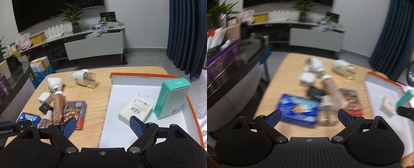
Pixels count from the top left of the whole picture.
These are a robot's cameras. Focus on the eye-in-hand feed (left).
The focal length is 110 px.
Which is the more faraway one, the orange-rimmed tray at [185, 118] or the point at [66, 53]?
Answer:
The point at [66, 53].
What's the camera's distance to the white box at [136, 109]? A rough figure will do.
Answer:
26 centimeters.
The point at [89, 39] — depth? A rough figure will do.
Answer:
104 centimeters.
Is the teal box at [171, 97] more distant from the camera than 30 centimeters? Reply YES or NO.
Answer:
NO.
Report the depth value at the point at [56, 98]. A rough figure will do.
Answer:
32 centimeters.
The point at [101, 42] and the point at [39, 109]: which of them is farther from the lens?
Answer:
The point at [101, 42].
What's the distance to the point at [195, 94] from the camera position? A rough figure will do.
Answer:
77 centimeters.
